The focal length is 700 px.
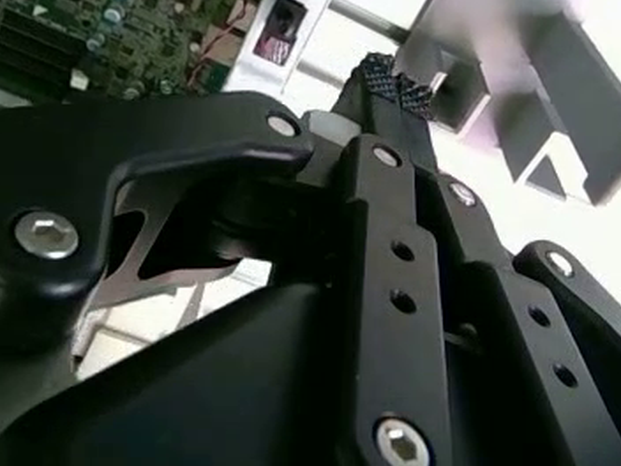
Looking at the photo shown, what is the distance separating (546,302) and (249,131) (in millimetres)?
50

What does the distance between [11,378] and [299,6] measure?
0.140m

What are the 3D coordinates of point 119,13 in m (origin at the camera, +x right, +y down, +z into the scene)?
(-0.095, -0.109, 0.340)

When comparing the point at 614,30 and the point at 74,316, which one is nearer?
the point at 74,316

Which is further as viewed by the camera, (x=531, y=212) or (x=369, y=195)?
(x=531, y=212)

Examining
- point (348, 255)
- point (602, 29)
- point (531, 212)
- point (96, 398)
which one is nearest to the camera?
point (96, 398)

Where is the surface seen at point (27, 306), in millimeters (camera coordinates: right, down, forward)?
(-28, 7, 70)

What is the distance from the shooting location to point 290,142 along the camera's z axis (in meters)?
0.111

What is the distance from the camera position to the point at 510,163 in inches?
14.95

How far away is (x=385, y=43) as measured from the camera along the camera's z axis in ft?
1.215

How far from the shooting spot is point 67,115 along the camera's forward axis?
9.2 centimetres

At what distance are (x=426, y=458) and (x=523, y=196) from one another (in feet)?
1.261

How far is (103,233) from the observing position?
0.078 metres

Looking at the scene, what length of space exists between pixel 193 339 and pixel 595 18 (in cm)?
34.1

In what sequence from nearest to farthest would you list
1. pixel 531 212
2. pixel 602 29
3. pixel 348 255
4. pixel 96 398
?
pixel 96 398 → pixel 348 255 → pixel 602 29 → pixel 531 212

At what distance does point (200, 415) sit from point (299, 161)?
53 millimetres

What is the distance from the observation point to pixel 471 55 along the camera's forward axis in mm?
367

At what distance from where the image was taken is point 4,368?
0.242 feet

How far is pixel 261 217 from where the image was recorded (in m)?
0.111

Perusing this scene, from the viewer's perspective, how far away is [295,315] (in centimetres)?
8.6

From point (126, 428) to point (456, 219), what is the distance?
7.0 centimetres

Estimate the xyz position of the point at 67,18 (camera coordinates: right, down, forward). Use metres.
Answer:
(-0.123, -0.109, 0.348)

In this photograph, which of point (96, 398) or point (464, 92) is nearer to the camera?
point (96, 398)
